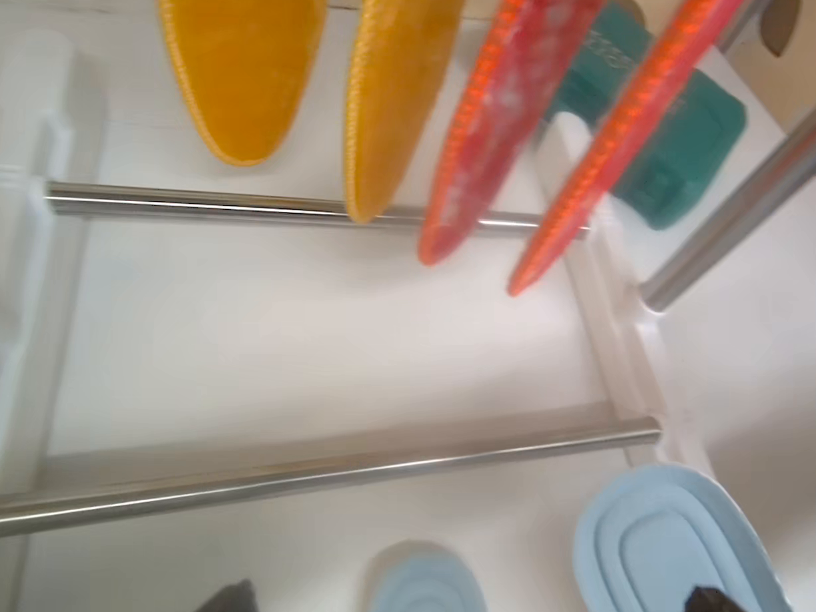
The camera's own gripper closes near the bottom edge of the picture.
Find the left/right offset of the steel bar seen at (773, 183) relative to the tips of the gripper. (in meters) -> right 0.150 meters
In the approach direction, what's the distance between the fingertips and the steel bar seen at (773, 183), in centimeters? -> roughly 17.3 centimeters
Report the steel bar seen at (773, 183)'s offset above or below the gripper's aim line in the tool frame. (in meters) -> up 0.061 meters
